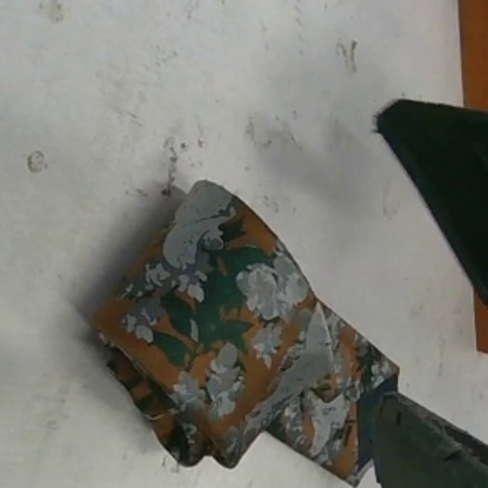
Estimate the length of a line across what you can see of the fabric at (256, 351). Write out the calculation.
Real span ≈ 7.5 cm
Edge pixels: (160, 439), (315, 298)
Span in pixels = √((315 − 160)² + (439 − 298)²) = 210 px
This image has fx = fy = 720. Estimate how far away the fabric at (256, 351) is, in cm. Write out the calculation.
Distance from the camera = focal length × real span ÷ span in pixels = 720 × 7.5 ÷ 210 = 25.7 cm
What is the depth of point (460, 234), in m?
0.248
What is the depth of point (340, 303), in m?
0.389
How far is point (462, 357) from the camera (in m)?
0.539
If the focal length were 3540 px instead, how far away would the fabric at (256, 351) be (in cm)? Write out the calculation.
Distance from the camera = focal length × real span ÷ span in pixels = 3540 × 7.5 ÷ 210 = 126.4 cm
